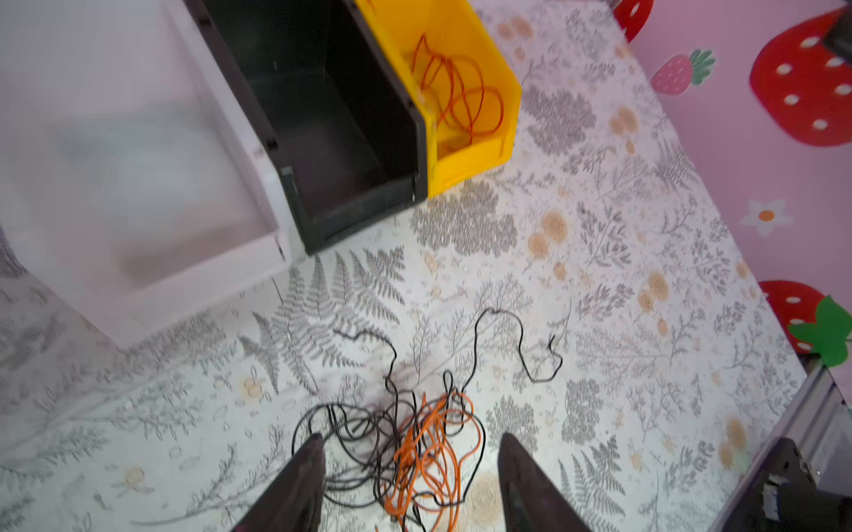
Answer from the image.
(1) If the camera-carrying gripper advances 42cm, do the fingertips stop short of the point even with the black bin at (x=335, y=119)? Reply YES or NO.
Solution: NO
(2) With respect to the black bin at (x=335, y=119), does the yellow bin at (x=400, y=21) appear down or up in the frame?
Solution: up
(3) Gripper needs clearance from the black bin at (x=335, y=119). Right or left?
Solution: right
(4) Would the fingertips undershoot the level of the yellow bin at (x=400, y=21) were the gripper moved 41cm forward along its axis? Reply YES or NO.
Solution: NO
